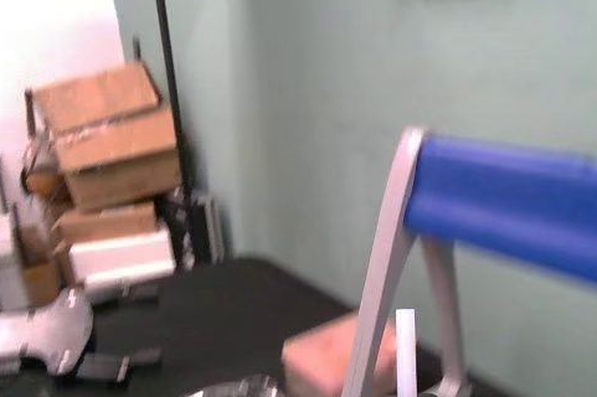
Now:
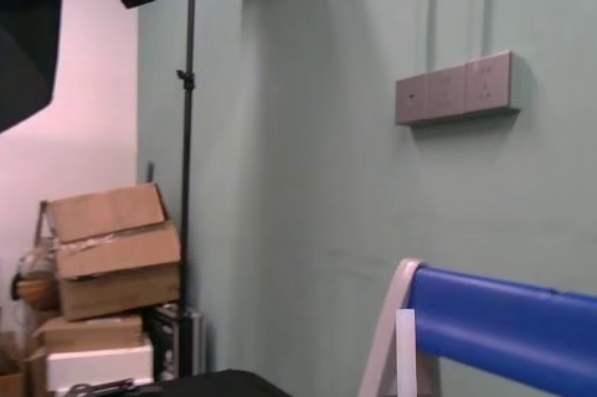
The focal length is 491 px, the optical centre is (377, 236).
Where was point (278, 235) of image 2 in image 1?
[278, 109]
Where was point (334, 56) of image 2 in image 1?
out of view
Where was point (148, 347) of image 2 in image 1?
[165, 234]
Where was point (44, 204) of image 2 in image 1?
[29, 95]
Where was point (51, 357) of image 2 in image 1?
[72, 250]
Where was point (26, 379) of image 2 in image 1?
[58, 269]
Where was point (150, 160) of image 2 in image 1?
[135, 33]
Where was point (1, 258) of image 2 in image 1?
[5, 153]
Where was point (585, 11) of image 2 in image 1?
out of view
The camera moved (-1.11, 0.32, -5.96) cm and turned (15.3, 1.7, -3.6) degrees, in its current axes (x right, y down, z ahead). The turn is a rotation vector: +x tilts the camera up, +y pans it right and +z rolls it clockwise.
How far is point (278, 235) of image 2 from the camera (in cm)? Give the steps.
Match in image 1: (278, 109)
Lens distortion: small
Without the rotation = (278, 109) rotated by (-15.3, -1.7, 3.6) degrees = (270, 236)
Disparity in x = 270 - 278 = -8 px, too small to triangulate
Estimated depth ≈ 139.3 cm
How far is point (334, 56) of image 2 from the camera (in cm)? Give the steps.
Match in image 1: out of view, so can't triangulate
Estimated depth ≈ 117.1 cm
